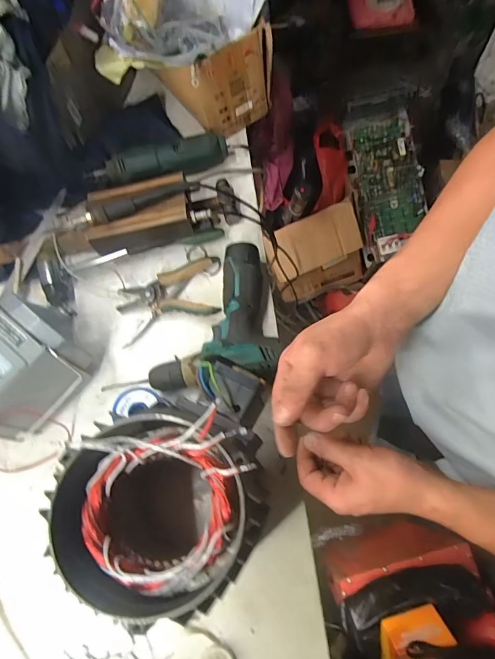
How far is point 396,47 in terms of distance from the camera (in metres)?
1.757

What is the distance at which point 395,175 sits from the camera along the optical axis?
1105mm

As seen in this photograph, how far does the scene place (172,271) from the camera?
62.6cm

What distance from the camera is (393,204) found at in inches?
43.56

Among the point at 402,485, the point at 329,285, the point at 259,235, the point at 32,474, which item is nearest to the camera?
the point at 402,485

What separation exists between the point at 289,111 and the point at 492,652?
128.7cm

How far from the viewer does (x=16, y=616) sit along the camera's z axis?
476 mm

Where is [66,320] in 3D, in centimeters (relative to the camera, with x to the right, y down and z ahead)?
(-22.5, -0.1, 52.4)

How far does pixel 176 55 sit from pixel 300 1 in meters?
1.334

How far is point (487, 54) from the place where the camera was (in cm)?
142.8

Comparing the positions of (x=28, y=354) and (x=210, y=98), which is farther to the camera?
(x=210, y=98)

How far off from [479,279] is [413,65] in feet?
6.209

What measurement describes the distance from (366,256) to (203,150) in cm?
65.0

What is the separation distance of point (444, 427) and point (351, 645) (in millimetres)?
589

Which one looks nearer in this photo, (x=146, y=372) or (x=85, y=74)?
(x=146, y=372)

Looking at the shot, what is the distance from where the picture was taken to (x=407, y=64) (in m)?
1.776

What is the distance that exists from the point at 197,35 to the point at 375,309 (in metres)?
0.481

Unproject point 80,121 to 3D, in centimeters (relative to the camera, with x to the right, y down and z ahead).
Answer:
(-24.2, -29.7, 66.3)

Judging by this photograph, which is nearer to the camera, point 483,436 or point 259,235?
point 483,436

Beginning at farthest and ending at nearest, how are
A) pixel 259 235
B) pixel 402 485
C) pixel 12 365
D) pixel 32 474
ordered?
pixel 259 235 → pixel 32 474 → pixel 12 365 → pixel 402 485

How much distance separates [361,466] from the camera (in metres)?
0.323

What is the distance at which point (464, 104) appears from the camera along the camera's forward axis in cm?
136.6

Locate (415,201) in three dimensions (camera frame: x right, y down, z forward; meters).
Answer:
(0.464, -0.329, 1.096)
